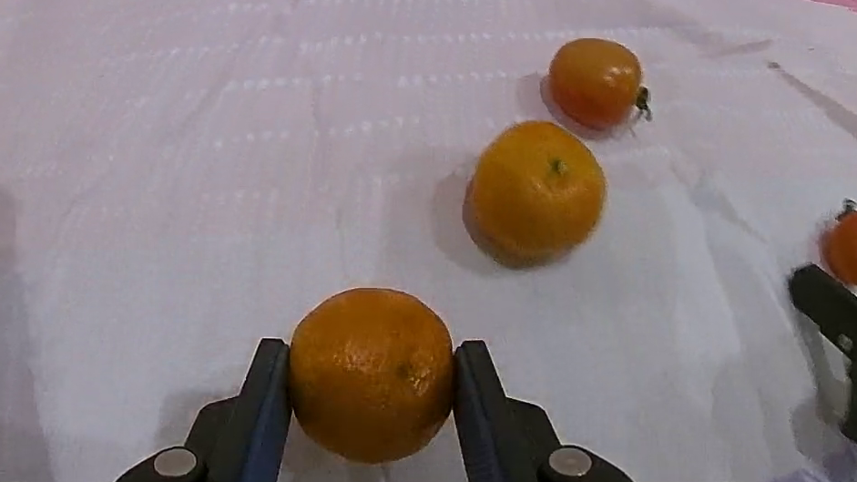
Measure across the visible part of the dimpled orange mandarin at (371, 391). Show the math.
Real size ≈ 3.8 cm
Edge pixels: (371, 288), (371, 465)
Size in pixels = 465 − 288 = 177 px
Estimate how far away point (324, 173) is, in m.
0.173
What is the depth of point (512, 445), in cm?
8.2
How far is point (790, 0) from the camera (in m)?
0.249
